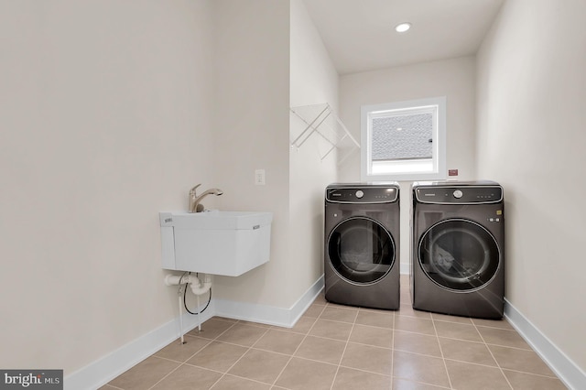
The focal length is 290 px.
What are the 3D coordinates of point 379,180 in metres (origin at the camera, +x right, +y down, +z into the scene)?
(1.02, -0.17, 3.46)

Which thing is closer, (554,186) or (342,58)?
(554,186)

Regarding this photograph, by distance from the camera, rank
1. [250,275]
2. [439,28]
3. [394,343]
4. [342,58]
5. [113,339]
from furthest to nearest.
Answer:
[342,58] → [439,28] → [250,275] → [394,343] → [113,339]

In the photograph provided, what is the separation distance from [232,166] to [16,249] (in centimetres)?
128

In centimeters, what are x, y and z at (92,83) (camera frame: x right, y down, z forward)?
(-92, -51, 134)

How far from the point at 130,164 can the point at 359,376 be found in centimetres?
157

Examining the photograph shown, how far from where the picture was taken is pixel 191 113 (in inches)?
77.7

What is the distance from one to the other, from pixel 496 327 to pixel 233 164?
7.03ft

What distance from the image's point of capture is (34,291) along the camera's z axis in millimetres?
1126

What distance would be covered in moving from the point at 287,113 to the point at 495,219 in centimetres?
165

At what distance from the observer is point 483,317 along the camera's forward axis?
210cm

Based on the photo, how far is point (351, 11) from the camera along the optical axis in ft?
7.76

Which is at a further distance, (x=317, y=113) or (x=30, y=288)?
(x=317, y=113)

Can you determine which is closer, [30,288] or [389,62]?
[30,288]

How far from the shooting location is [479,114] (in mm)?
2934

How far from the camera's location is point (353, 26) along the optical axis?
2.56m

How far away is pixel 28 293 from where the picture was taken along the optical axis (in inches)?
43.7

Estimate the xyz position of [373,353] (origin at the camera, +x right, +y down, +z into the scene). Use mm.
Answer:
(450, 891, 1641)

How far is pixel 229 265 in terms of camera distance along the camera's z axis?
5.34 feet

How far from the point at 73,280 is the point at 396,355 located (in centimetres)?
165

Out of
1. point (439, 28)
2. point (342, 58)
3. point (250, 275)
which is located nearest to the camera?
point (250, 275)

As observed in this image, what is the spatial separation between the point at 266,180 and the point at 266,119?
17.0 inches

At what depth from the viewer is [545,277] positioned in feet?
5.30
